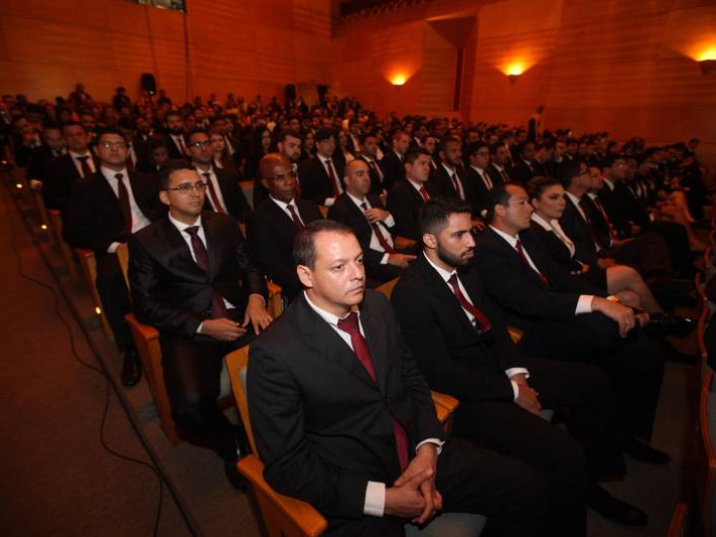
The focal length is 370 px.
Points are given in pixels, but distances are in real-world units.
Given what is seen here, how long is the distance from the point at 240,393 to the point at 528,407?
4.74 ft

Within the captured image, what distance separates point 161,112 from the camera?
10.1 metres

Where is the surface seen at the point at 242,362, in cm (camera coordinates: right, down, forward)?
(-49, 40, 156)

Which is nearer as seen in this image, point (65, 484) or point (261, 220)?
point (65, 484)

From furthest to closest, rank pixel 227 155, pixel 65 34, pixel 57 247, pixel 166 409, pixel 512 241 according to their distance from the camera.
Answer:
pixel 65 34 → pixel 227 155 → pixel 57 247 → pixel 512 241 → pixel 166 409

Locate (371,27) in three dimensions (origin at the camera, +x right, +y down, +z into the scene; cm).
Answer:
(61, -1108, 1710)

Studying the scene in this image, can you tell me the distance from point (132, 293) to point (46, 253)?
10.1 feet

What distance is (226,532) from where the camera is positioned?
1836 millimetres

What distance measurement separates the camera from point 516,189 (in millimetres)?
2643

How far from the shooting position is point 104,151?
3413 millimetres

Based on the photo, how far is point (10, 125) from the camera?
21.6ft

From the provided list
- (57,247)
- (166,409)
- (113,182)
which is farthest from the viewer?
(57,247)

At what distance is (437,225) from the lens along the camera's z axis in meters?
2.09

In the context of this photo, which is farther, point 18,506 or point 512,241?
point 512,241

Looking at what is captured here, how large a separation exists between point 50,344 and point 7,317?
0.72 meters

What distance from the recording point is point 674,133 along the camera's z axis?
10112 millimetres

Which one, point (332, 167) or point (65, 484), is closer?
point (65, 484)

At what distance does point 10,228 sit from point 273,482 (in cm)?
592

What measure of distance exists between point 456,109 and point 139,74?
40.8 feet

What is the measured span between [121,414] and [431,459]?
214cm

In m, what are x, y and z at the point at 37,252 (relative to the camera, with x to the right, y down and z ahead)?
(-3.87, -0.19, 4.47)

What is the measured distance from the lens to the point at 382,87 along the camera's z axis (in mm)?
16928

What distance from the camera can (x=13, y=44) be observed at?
10.1 meters
